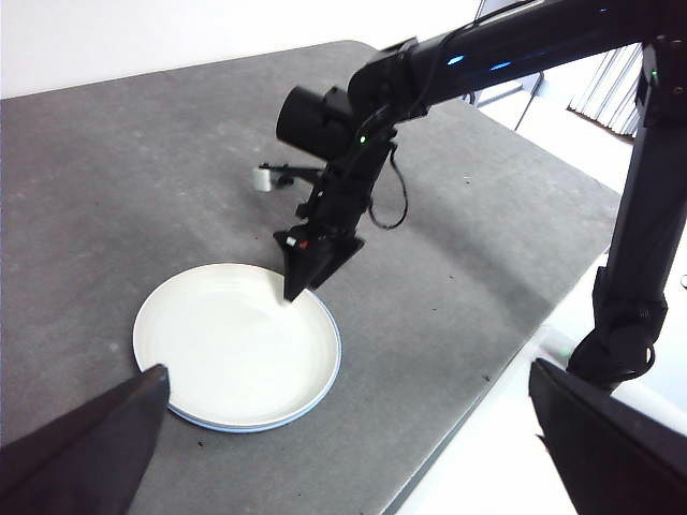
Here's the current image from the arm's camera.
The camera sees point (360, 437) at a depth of 0.482 m.
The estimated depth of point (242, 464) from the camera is 0.437 m.
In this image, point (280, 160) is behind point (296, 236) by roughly 0.254 m.
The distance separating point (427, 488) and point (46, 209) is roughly 0.540 m.
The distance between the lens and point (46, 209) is 0.597 m.
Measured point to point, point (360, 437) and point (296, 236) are 0.219 m apart.
